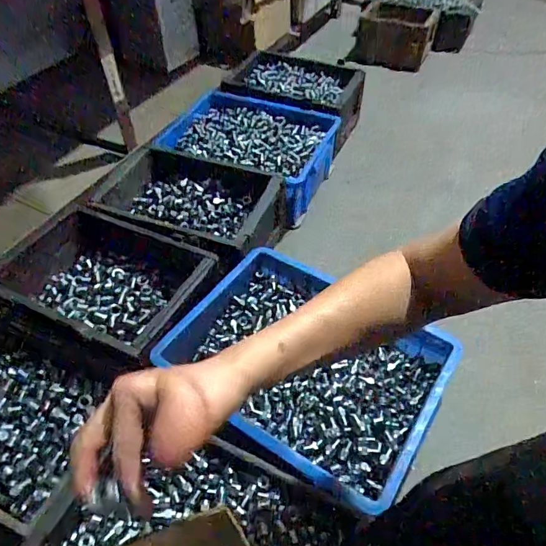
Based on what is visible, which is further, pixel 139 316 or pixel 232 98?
pixel 232 98

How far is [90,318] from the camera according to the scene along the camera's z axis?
791 millimetres

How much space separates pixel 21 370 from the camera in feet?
2.39

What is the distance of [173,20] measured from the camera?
3.984 ft

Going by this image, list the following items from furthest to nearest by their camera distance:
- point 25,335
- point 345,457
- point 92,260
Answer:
1. point 92,260
2. point 25,335
3. point 345,457

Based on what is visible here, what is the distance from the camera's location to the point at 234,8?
116.0 centimetres

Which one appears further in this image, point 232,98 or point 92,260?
point 232,98

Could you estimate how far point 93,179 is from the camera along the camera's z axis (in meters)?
1.20

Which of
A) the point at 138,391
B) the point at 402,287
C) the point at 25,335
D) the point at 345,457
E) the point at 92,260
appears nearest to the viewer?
the point at 138,391

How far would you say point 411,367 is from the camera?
0.71 m

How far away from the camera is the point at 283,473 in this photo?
1.792 ft

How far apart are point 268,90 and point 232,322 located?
2.533ft

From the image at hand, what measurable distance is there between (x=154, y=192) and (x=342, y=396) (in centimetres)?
63.5

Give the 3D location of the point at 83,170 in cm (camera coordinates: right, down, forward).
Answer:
(-51.4, -27.6, 119.0)

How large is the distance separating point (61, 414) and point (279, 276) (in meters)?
0.43

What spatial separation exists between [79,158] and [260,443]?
36.79 inches

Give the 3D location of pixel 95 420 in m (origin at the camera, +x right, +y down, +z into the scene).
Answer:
(-0.114, 0.095, 0.279)

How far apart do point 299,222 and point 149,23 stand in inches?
28.74

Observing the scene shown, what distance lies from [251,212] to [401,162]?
40.6cm

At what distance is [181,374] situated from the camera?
28.7 cm

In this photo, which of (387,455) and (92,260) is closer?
(387,455)

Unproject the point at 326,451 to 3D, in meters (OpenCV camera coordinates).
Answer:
(0.077, 0.256, 0.626)

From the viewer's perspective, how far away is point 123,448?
264mm
